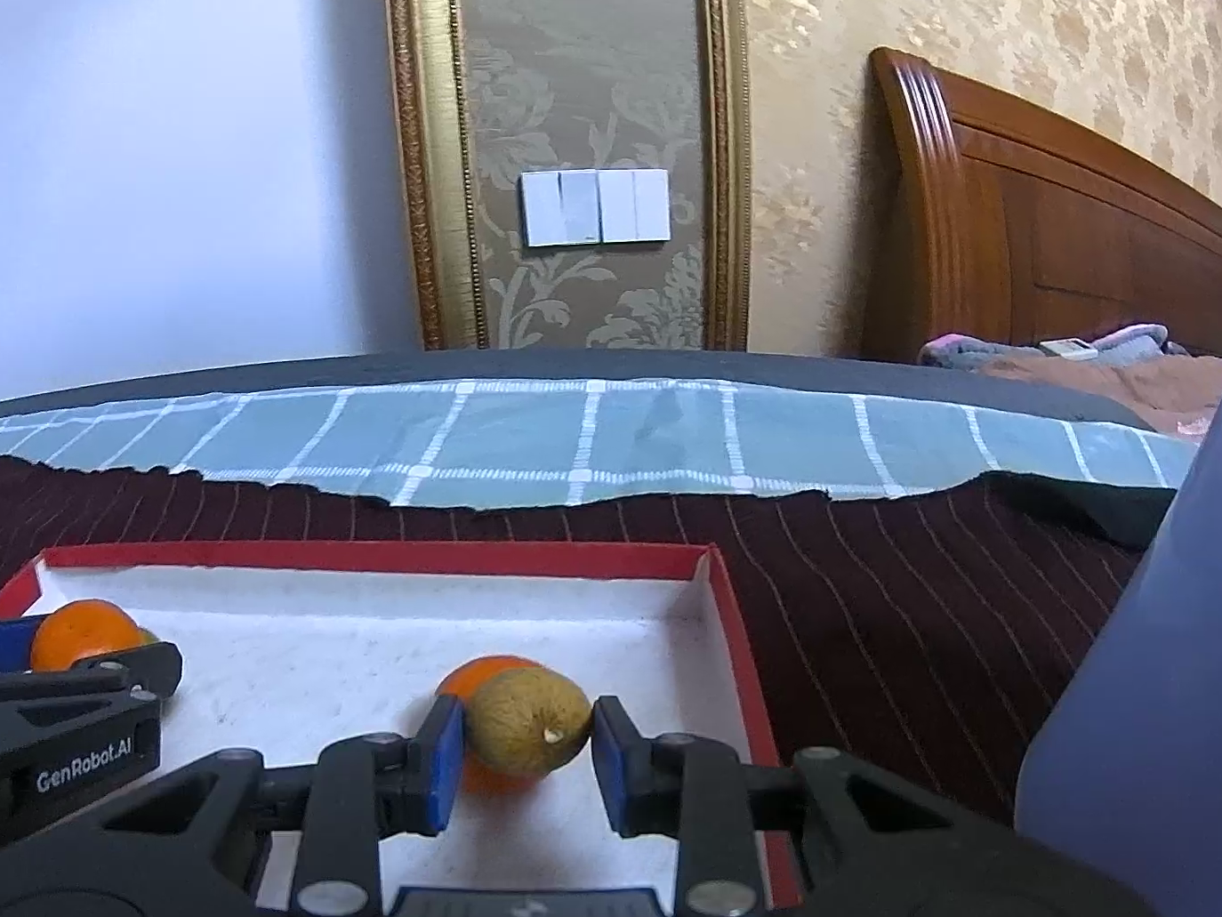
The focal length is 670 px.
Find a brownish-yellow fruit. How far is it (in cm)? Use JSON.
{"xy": [526, 723], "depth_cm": 13.3}
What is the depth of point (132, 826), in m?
0.068
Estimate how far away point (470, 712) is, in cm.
14.0
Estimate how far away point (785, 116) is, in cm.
69.5
